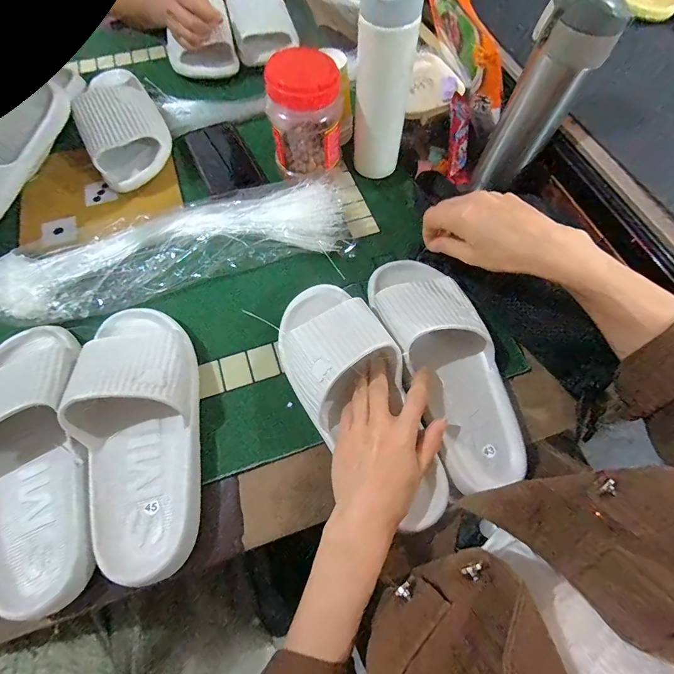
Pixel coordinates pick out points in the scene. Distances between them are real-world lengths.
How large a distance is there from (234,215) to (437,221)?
262mm

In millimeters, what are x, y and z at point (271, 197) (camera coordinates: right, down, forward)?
(-85, -181, 460)

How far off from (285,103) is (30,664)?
23.86 inches

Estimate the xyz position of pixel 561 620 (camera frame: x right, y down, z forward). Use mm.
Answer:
(127, 160, 200)

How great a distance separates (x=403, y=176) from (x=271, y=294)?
261mm

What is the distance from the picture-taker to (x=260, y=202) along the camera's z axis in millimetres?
460

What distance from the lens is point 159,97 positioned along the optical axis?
0.573m

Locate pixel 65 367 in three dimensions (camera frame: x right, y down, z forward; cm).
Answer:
(-27.5, 3.1, 35.7)

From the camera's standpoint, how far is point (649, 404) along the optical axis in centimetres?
31.3

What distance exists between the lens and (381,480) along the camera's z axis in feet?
0.971

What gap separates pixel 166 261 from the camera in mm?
444

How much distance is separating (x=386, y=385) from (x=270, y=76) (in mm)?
364

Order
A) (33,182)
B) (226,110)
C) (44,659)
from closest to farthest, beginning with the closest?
(44,659) < (33,182) < (226,110)

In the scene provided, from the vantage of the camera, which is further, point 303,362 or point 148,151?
point 148,151

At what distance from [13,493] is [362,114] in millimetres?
551

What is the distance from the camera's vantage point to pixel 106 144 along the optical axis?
0.485m

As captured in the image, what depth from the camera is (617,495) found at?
0.247 metres

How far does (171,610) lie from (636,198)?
70.0 centimetres

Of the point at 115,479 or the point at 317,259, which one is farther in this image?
the point at 317,259

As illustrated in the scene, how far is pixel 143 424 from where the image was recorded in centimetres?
34.8

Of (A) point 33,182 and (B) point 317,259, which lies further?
(A) point 33,182

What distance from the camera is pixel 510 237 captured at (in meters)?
0.306

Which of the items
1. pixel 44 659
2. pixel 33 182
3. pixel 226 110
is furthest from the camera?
pixel 226 110
